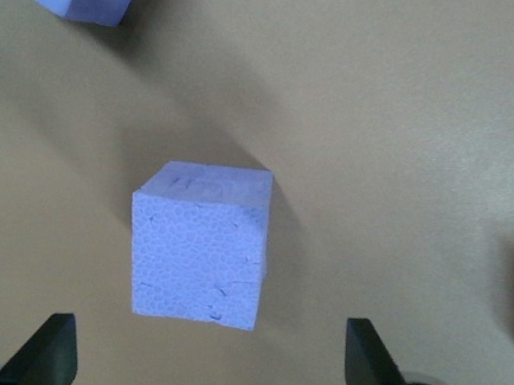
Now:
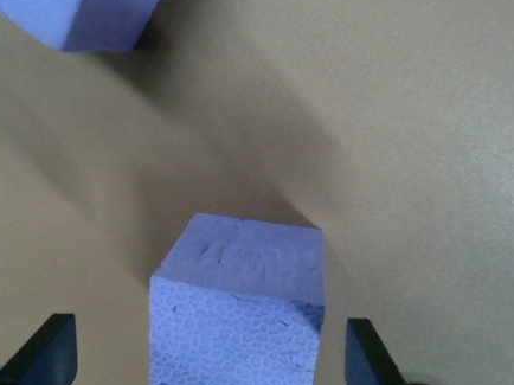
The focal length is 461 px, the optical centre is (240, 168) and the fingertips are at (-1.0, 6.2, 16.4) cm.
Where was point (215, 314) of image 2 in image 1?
[183, 220]
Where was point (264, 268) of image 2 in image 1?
[222, 191]
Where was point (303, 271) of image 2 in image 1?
[253, 192]
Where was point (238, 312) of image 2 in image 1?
[200, 217]
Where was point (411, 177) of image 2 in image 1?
[340, 125]
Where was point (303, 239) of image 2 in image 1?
[255, 176]
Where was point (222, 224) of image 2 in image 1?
[190, 167]
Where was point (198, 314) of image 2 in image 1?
[169, 221]
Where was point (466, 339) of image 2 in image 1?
[389, 259]
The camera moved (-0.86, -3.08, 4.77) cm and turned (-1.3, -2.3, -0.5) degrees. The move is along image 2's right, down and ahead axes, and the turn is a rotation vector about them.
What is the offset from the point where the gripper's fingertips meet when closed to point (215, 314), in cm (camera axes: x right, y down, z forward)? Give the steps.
Match in image 1: (183, 220)
Lens distortion: small
With the camera's turn undone = (183, 220) rotated by (1.3, 2.3, 0.5) degrees = (201, 209)
Shift in y = 209 - 314 = -105 px
Pixels from centre = 209 - 168 = 41 px
Depth = (focal length * move down - pixels from centre * move ahead) / shift = (461 * (-3.08) - 41 * 4.77) / (-105) = (-1419.88 - 195.57) / (-105) = -1615.45 / (-105) = 15.4 cm
Right of the camera = (x - centre x) * depth / focal length = (215 - 240) * 15.4 / 461 = -0.8 cm
Down from the camera = (y - centre y) * depth / focal length = (314 - 168) * 15.4 / 461 = 4.9 cm
Offset = (right, down, depth) - fingertips = (-0.8, 4.9, 15.4) - (-1.0, 6.2, 16.4) = (0.2, -1.3, -1.0) cm
Between the fingers? maybe
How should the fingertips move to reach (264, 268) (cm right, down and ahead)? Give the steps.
Match in image 1: (222, 191)
Lens distortion: small
With the camera's turn undone = (222, 191) rotated by (1.3, 2.3, 0.5) degrees = (240, 180)
Shift in y = 180 - 268 = -88 px
Pixels from centre = 180 - 168 = 12 px
Depth = (focal length * move down - pixels from centre * move ahead) / shift = (461 * (-3.08) - 12 * 4.77) / (-88) = (-1419.88 - 57.24) / (-88) = -1477.12 / (-88) = 16.8 cm
Right of the camera = (x - centre x) * depth / focal length = (264 - 240) * 16.8 / 461 = 0.9 cm
Down from the camera = (y - centre y) * depth / focal length = (268 - 168) * 16.8 / 461 = 3.6 cm
Offset = (right, down, depth) - fingertips = (0.9, 3.6, 16.8) - (-1.0, 6.2, 16.4) = (1.9, -2.6, 0.4) cm
Between the fingers? no
